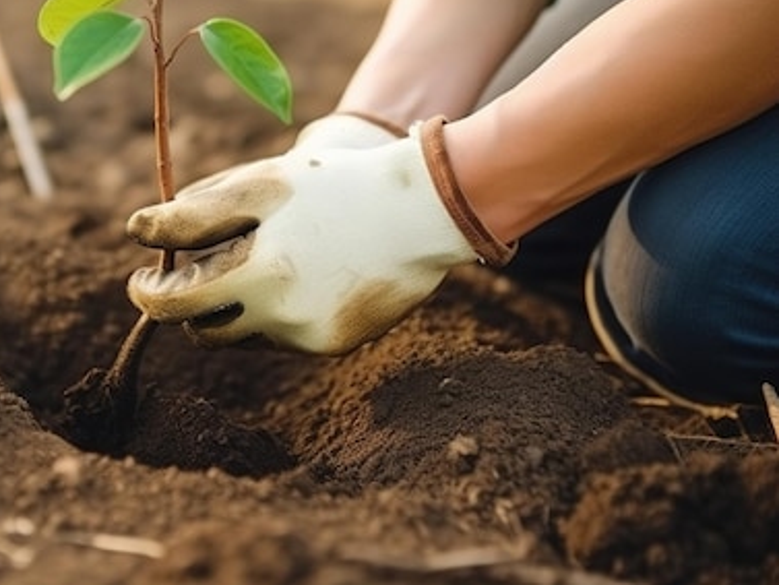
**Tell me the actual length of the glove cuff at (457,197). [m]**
Best guess, 0.09 metres.

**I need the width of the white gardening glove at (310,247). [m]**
The white gardening glove at (310,247): about 0.11 metres.

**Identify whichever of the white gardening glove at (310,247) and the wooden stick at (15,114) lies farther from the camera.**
The farther one is the wooden stick.

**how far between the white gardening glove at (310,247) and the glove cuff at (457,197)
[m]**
Estimated: 0.08 metres.

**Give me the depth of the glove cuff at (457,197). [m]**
It's roughly 1.20 metres from the lens.

